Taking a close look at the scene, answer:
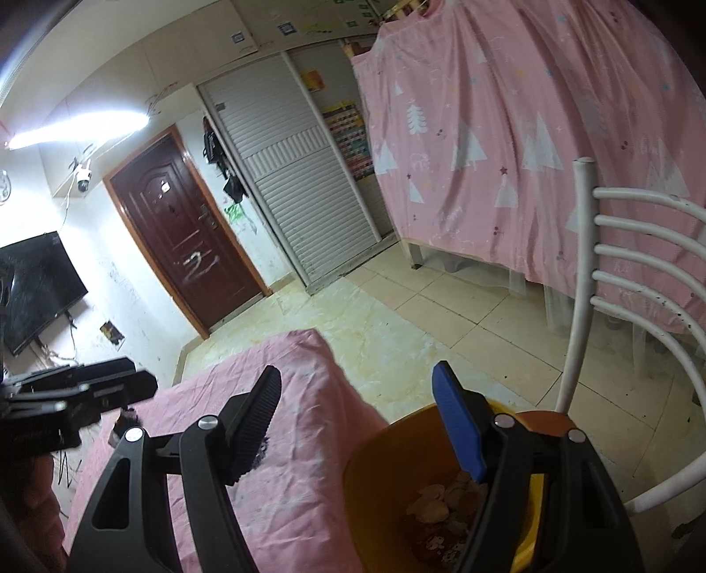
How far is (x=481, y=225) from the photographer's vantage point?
110.9cm

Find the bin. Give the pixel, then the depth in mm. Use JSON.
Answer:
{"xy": [375, 463], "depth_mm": 295}

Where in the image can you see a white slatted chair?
(585, 250)

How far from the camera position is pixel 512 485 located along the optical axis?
0.05 meters

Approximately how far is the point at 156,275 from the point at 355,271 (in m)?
1.94

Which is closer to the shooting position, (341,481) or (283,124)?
(341,481)

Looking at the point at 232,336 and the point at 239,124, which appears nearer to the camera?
the point at 239,124

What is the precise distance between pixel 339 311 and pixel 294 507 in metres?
1.72

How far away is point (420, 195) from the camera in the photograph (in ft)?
4.50

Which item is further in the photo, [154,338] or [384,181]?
[154,338]

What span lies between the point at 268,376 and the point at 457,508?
41.4cm

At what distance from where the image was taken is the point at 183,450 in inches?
2.30

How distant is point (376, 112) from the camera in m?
1.31

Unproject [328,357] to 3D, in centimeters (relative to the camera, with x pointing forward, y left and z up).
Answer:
(29.7, 2.9, -6.3)

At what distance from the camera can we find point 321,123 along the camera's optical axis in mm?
1781

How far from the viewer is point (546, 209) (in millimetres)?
765

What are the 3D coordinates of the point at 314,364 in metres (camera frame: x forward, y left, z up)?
(0.272, 0.041, -0.066)

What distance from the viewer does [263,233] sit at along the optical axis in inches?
97.46

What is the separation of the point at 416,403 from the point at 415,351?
297 mm
